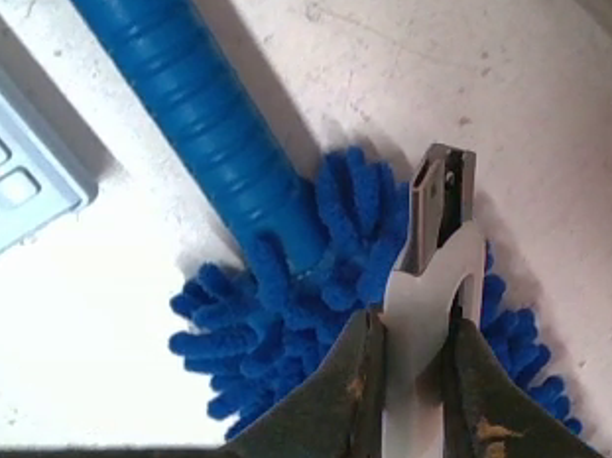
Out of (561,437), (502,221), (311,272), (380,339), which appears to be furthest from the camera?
(502,221)

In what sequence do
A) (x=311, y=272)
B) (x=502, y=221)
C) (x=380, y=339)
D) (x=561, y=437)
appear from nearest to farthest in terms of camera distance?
(x=561, y=437), (x=380, y=339), (x=311, y=272), (x=502, y=221)

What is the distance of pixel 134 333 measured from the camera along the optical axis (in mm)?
246

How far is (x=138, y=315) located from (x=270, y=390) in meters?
0.047

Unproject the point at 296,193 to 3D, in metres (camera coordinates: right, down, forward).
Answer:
(-0.002, -0.009, 0.212)

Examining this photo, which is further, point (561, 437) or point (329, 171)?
point (329, 171)

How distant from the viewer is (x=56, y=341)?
0.244 meters

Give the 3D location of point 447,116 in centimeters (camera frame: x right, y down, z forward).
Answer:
(4.3, -3.4, 23.1)

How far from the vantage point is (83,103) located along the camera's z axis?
0.720 feet

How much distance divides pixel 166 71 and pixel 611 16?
128 millimetres

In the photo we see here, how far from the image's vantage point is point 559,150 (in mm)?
239

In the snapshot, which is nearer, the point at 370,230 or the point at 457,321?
the point at 457,321

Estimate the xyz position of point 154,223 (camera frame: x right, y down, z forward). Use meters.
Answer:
(-0.043, -0.002, 0.234)

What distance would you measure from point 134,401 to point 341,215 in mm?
96

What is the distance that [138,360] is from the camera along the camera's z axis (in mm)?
249

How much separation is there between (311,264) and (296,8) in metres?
0.070

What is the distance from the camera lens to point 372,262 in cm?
21.4

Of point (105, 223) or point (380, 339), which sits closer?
point (380, 339)

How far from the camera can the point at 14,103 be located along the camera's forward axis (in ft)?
0.672

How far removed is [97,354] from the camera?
0.247 m

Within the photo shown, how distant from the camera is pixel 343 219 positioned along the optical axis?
0.213 metres

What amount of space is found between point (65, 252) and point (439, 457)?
0.445 feet

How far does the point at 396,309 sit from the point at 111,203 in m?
0.121
